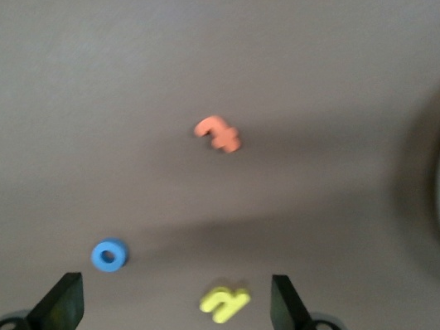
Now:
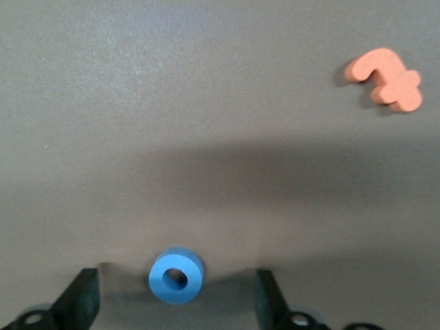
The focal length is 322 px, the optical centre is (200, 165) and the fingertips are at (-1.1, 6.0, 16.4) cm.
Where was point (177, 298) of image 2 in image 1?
[109, 268]
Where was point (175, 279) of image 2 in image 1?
[107, 256]
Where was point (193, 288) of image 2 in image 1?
[118, 261]
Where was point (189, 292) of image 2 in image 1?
[117, 263]
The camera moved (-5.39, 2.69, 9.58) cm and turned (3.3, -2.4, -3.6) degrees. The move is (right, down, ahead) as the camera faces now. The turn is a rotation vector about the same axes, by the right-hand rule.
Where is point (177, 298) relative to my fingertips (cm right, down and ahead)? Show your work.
In image 1: (109, 268)
Lens distortion: small
Without the rotation = (109, 268) rotated by (-3.3, 2.4, 3.6) degrees = (115, 282)
Disparity in x = 115 − 177 = -62 px
Pixels from centre = 115 − 200 = -85 px
Depth = (focal length × move right − pixels from centre × move ahead) ÷ disparity = (322 × (-5.39) − (-85) × 9.58) ÷ (-62) = (-1735.58 − (-814.3)) ÷ (-62) = -921.28 ÷ (-62) = 14.9 cm
Right of the camera = (x − centre x) × depth ÷ focal length = (177 − 200) × 14.9 ÷ 322 = -1.1 cm
Down from the camera = (y − centre y) × depth ÷ focal length = (298 − 165) × 14.9 ÷ 322 = 6.2 cm
From the fingertips = (right, down, depth) − fingertips = (-1.1, 6.2, 14.9) − (-1.1, 6.0, 16.4) = (0.0, 0.2, -1.5) cm
Is that point where the fingertips would close? yes
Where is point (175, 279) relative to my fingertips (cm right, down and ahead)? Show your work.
In image 1: (107, 256)
Lens distortion: small
Without the rotation = (107, 256) rotated by (-3.3, 2.4, 3.6) degrees = (114, 269)
Disparity in x = 114 − 175 = -61 px
Pixels from centre = 114 − 200 = -86 px
Depth = (focal length × move right − pixels from centre × move ahead) ÷ disparity = (322 × (-5.39) − (-86) × 9.58) ÷ (-61) = (-1735.58 − (-823.88)) ÷ (-61) = -911.7 ÷ (-61) = 14.9 cm
Right of the camera = (x − centre x) × depth ÷ focal length = (175 − 200) × 14.9 ÷ 322 = -1.2 cm
Down from the camera = (y − centre y) × depth ÷ focal length = (279 − 165) × 14.9 ÷ 322 = 5.3 cm
From the fingertips = (right, down, depth) − fingertips = (-1.2, 5.3, 14.9) − (-1.1, 6.0, 16.4) = (-0.1, -0.7, -1.5) cm
Is that point where the fingertips would close? yes
